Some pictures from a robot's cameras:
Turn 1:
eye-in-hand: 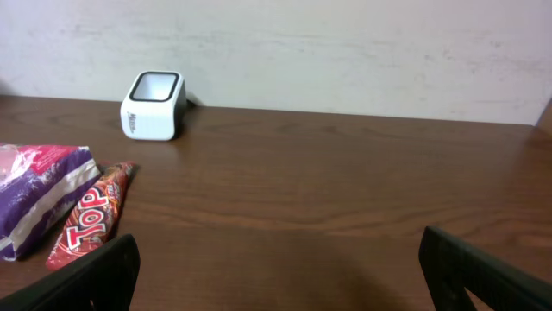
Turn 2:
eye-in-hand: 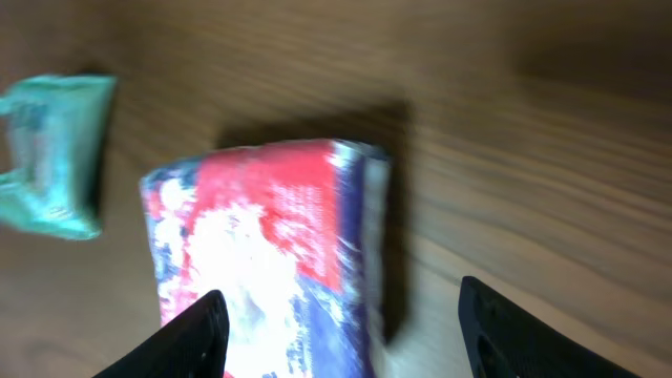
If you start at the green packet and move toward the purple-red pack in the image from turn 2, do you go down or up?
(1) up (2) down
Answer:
2
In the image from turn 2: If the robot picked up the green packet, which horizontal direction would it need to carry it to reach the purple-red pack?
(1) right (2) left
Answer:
1
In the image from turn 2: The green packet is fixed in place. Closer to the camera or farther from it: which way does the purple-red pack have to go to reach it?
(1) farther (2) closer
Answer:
1
